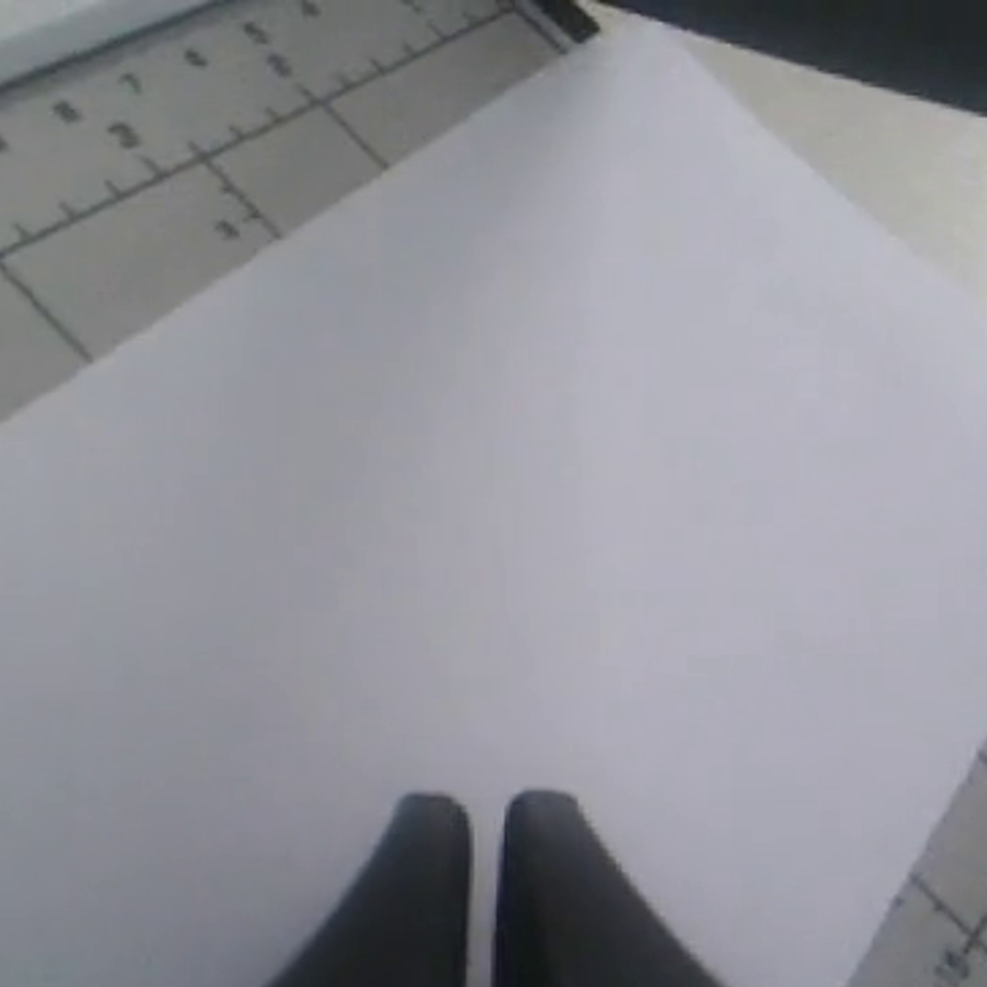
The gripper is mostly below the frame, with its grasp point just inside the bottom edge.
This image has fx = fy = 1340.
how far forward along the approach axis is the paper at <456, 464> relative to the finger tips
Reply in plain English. 58 mm forward.
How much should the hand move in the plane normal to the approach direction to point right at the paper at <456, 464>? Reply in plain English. 8 mm to the left and 29 mm up should do it.
